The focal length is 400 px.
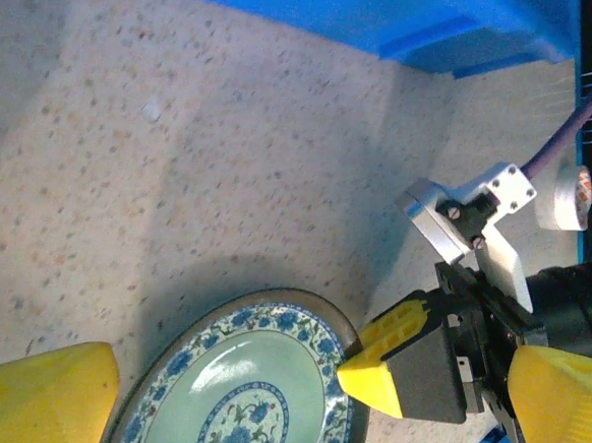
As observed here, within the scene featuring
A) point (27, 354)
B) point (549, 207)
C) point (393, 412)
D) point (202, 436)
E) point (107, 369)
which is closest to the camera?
point (107, 369)

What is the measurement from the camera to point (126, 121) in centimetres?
16.6

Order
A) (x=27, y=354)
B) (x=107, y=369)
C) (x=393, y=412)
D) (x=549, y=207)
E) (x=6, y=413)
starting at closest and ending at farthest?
(x=6, y=413)
(x=107, y=369)
(x=27, y=354)
(x=393, y=412)
(x=549, y=207)

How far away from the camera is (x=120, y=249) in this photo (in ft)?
0.540

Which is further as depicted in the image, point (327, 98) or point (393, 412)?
point (327, 98)

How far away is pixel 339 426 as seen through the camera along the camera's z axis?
0.230m

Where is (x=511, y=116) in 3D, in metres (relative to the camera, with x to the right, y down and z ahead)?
(0.236, -0.115, 0.425)

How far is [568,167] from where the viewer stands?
1.777 feet

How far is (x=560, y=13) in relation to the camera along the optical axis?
25.0cm

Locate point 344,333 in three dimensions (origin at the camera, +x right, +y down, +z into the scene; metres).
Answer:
(0.027, 0.064, 0.224)

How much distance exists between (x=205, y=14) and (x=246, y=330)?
0.153 m

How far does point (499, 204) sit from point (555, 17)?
16.1cm

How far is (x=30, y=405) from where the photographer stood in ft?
0.224

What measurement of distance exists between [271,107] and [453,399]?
0.182 meters

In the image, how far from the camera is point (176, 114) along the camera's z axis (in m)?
0.180

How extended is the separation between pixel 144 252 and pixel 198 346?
0.048m

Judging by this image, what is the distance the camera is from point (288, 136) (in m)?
0.222

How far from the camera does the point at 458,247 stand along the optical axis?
195 mm

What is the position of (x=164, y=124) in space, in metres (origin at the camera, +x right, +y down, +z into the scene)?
(-0.058, -0.043, 0.176)

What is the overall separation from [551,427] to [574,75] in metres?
0.677

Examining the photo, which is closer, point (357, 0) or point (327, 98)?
point (357, 0)

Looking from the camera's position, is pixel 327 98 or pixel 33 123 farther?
pixel 327 98

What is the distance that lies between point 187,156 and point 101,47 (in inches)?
2.16
